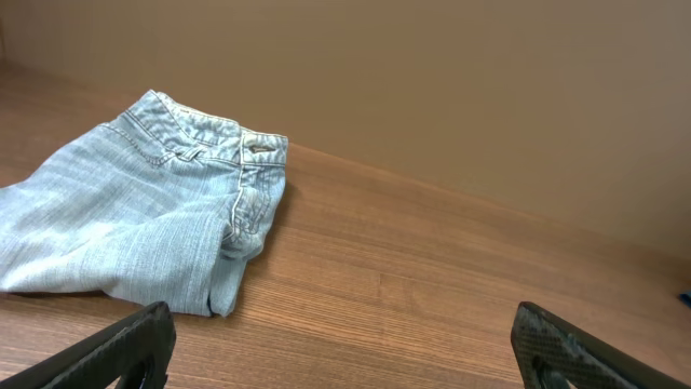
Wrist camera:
what's the side-to-side gap from the fingers to the fabric at pixel x=106, y=210
[cm] Spell it out.
=> twenty-two centimetres left
depth of the fabric at pixel x=106, y=210
[cm] Spell it out.
=> thirty-one centimetres
